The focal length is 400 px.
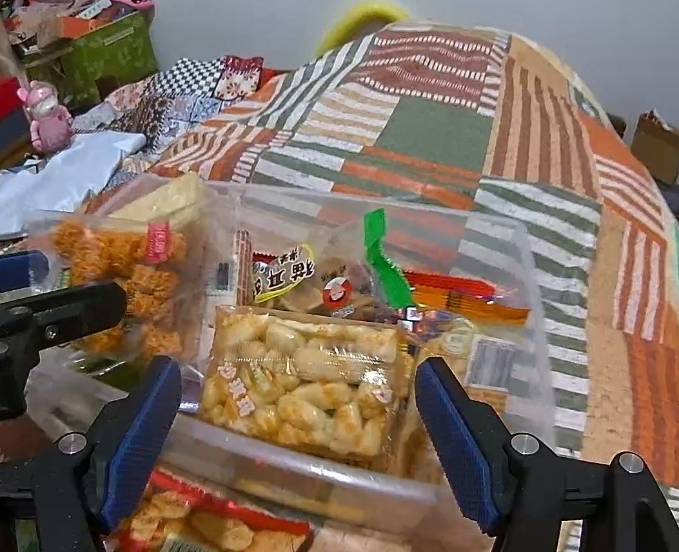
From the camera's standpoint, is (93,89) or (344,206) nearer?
(344,206)

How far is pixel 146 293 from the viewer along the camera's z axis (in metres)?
0.158

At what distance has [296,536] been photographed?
5.17 inches

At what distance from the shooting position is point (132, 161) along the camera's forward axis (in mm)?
695

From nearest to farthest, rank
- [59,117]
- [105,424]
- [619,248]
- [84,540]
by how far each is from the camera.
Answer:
[84,540]
[105,424]
[619,248]
[59,117]

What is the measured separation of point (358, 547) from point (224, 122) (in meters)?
0.504

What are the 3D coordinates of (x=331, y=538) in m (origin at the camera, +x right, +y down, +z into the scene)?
(-0.001, 0.117, 0.150)

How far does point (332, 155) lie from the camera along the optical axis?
0.362 m

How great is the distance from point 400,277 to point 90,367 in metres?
0.144

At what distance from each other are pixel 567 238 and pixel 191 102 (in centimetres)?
86.3

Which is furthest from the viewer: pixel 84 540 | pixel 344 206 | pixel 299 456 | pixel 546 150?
pixel 546 150

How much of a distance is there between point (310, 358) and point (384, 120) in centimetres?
33.1

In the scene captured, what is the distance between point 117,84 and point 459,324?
4.180 ft

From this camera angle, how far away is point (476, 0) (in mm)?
1066

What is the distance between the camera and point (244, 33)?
1.353m

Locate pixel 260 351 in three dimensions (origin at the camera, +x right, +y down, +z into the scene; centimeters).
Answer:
(-2.9, 2.8, 14.3)

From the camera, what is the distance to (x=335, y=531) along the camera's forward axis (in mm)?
153

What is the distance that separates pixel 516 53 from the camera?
0.482 metres

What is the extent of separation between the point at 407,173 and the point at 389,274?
0.635ft

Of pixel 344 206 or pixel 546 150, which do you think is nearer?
pixel 344 206

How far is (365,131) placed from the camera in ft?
1.283

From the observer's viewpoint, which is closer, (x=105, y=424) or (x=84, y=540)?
(x=84, y=540)

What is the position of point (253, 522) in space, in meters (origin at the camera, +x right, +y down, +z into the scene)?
(-0.032, 0.099, 0.136)
